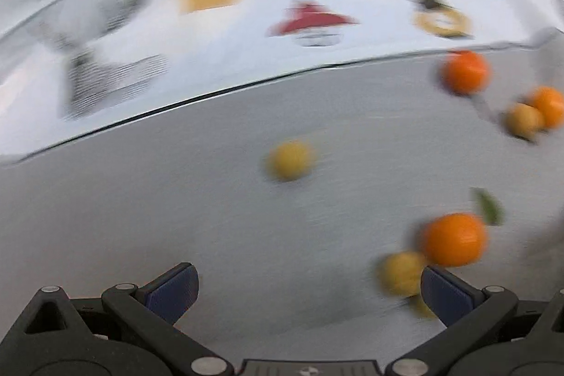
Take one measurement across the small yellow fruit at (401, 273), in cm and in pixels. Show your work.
Actual span ~ 2.8 cm
Edge pixels: (396, 295), (407, 251)
Apparent span = sqrt((407 - 396)**2 + (295 - 251)**2) = 45 px
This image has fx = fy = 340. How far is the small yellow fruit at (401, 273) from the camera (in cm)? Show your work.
Depth = focal length * actual span / apparent span = 340 * 2.8 / 45 = 21.2 cm
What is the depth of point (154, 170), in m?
0.251
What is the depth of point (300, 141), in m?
0.239
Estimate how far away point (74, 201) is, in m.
0.240
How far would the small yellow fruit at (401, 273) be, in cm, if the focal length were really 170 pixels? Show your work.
Depth = focal length * actual span / apparent span = 170 * 2.8 / 45 = 10.6 cm
